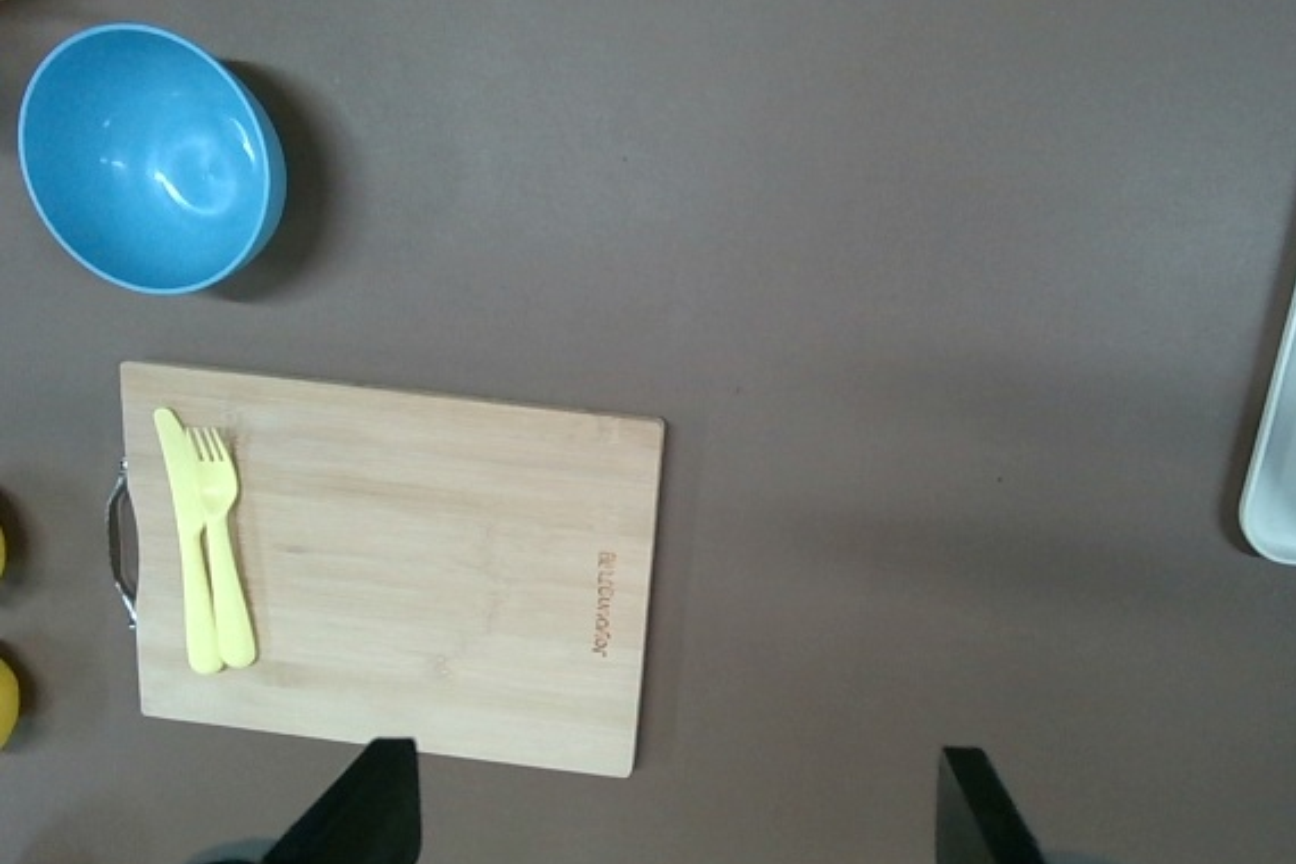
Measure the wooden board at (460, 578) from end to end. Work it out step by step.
True size ≈ 32.5 cm
Edges: (136, 542), (647, 599)
Apparent size = √((647 - 136)² + (599 - 542)²) = 514 px
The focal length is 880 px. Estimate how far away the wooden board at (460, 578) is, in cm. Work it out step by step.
Distance from the camera = focal length · true size / apparent size = 880 · 32.5 / 514 = 55.6 cm
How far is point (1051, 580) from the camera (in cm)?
54.8
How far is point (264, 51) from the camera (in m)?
0.49
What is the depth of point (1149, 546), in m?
0.54
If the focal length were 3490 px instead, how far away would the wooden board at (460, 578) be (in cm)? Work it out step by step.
Distance from the camera = focal length · true size / apparent size = 3490 · 32.5 / 514 = 220.7 cm
